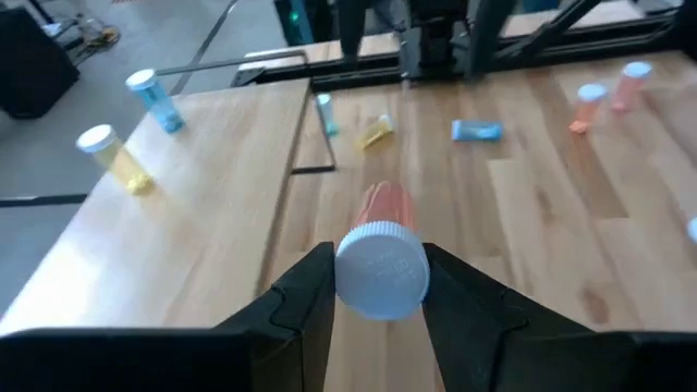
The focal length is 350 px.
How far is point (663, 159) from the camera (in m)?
0.412
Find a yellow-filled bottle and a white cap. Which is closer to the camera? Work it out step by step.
Yellow-filled bottle: pixel (100, 143), depth ≈ 27.9 cm
White cap: pixel (381, 261), depth ≈ 9.1 cm
Depths: 9.1 < 27.9
Closer to the camera: white cap
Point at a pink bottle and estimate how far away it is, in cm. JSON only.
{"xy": [637, 70], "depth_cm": 43.3}
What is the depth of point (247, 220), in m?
0.274
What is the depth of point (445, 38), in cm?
55.5
